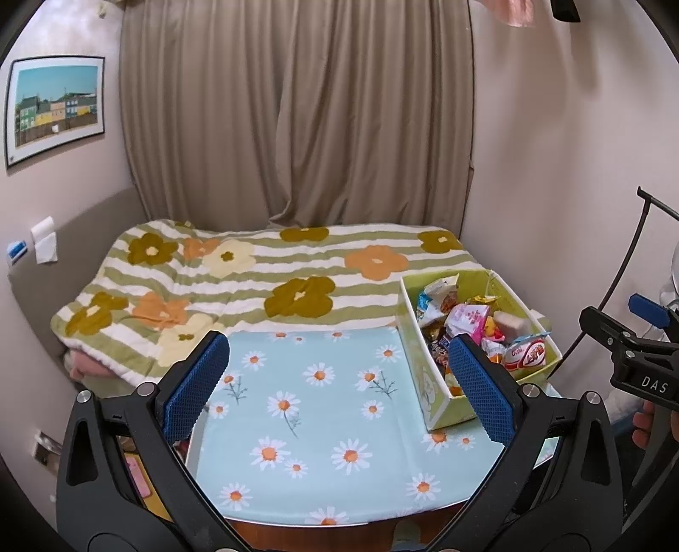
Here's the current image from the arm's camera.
Q1. How far is the striped flower blanket seen at (263, 276) from me, looking through this camera? [inches]
A1. 43.5

Q2. Compared with the cloth seen at (318, 425), is the spot at (376, 328) closer to the camera? Reply YES or NO.
A2. NO

Q3. If you stretched a string from the cloth seen at (318, 425) straight to the striped flower blanket seen at (263, 276), how long would it be? [inches]
A3. 31.8

Q4. What distance separates the spot at (253, 55) from the camera? [inches]
A4. 41.9

Q5. Order the spot at (510, 319) and the spot at (133, 254) by distance to the camera: which is closest?
A5. spot at (510, 319)

Q6. depth from camera for the spot at (321, 152)
[inches]
A6. 54.5

